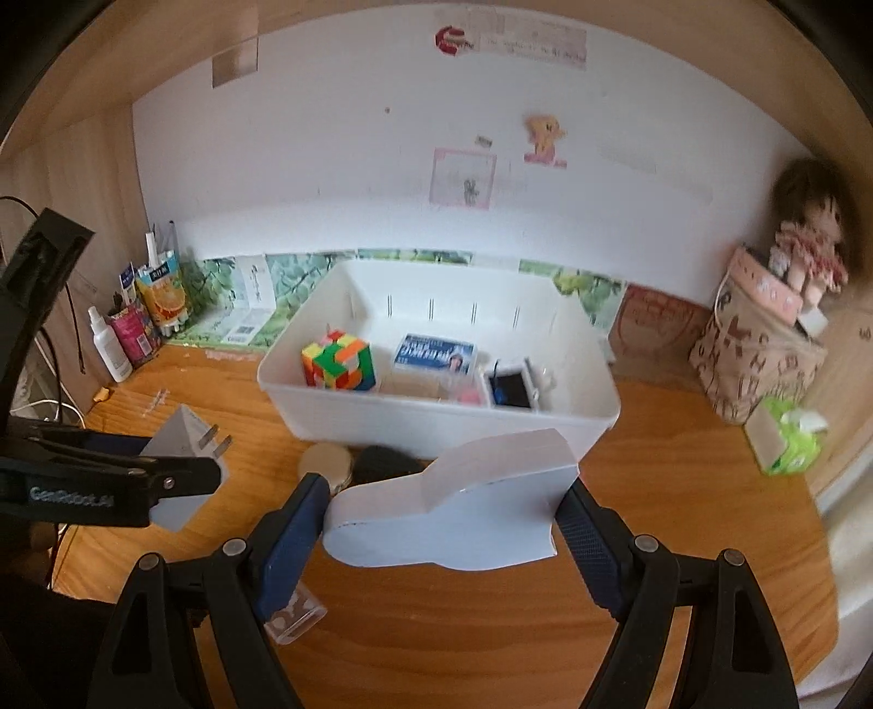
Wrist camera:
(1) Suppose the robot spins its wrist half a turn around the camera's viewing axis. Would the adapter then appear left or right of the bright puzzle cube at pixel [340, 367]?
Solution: Right
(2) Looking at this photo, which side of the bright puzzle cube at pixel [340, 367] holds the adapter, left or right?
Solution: Left
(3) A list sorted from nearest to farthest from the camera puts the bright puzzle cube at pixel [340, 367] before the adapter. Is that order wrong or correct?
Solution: Wrong
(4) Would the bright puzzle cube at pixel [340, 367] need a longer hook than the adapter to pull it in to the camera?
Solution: Yes
